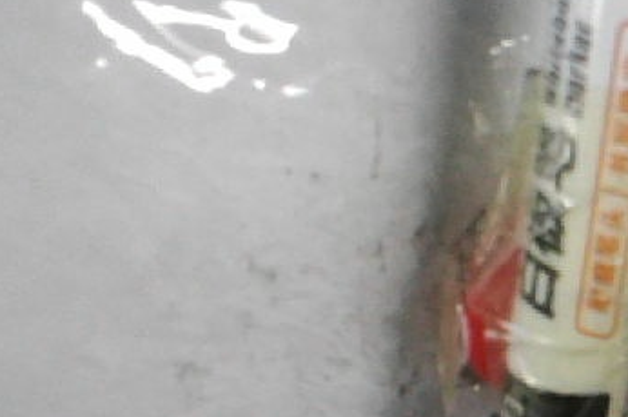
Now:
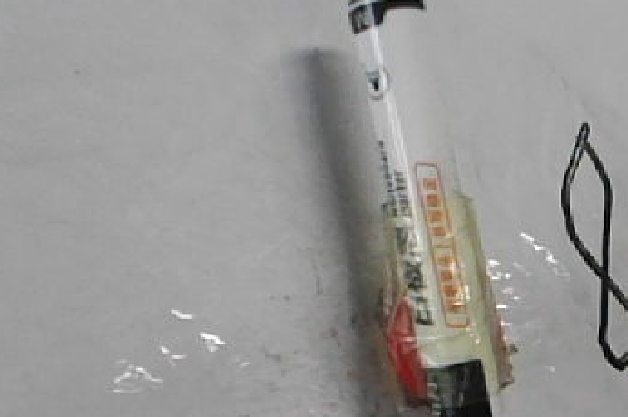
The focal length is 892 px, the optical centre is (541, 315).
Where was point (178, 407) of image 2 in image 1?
[66, 328]
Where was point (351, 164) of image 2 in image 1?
out of view
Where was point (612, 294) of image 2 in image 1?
out of view
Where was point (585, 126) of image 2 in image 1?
out of view
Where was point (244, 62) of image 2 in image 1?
out of view
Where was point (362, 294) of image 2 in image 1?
[445, 192]
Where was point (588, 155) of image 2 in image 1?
out of view
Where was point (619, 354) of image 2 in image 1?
out of view
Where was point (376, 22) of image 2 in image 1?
out of view
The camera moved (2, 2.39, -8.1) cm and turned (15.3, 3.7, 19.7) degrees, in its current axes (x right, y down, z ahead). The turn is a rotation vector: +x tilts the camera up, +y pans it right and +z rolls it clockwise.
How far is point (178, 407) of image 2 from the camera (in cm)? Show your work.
Same point in image 1: (66, 328)
Lens distortion: small
With the camera's turn undone = (66, 328) rotated by (-15.3, -3.7, -19.7) degrees = (34, 765)
Disparity in y = 765 - 407 = 358 px
Pixels from centre = 765 - 315 = 450 px
Depth = (focal length * move down - pixels from centre * move ahead) / disparity = (892 * 2.39 - 450 * (-8.1)) / 358 = (2131.88 - (-3645)) / 358 = 5776.88 / 358 = 16.1 cm
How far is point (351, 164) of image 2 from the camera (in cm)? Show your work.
Same point in image 1: out of view, so can't triangulate
Depth by eye ~ 18.7 cm
